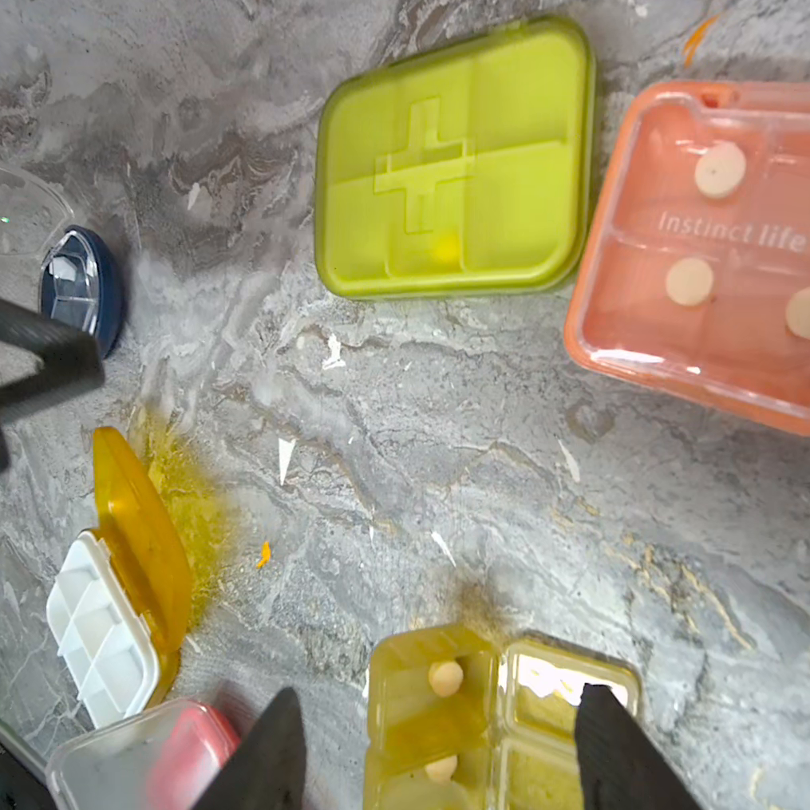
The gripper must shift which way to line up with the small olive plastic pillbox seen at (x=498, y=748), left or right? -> Should be right.
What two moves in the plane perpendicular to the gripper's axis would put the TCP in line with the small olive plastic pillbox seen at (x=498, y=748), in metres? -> The in-plane displacement from the gripper axis to the small olive plastic pillbox seen at (x=498, y=748) amounts to 0.016 metres to the right and 0.081 metres down.
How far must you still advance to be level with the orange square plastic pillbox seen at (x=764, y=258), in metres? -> Still 0.064 metres.
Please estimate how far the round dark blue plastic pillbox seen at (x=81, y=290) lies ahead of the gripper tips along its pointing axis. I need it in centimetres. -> 21.8 centimetres along the approach axis.
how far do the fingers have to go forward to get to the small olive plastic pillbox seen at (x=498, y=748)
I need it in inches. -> Around 1.9 inches forward.
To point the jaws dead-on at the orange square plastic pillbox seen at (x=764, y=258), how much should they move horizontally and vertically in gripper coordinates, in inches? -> Shift 2.8 inches to the right and 2.5 inches up.
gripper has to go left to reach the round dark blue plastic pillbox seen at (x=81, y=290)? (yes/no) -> yes
